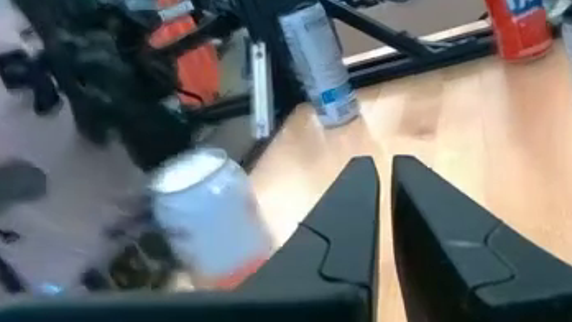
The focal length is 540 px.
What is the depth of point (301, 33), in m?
0.65
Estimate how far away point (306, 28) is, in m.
0.65
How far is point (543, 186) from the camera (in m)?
0.40
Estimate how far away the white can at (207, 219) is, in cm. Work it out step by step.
True span ≈ 6.1 cm
Endpoints: (170, 242), (252, 193)
Span in the image = √((252 - 170)² + (242 - 193)²) = 96 px
Depth = focal length · true span / span in the image = 540 · 6.1 / 96 = 34.3 cm
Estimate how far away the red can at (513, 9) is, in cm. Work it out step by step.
True span ≈ 5.8 cm
Endpoints: (490, 16), (540, 2)
Span in the image = √((540 - 490)² + (16 - 2)²) = 52 px
Depth = focal length · true span / span in the image = 540 · 5.8 / 52 = 60.2 cm
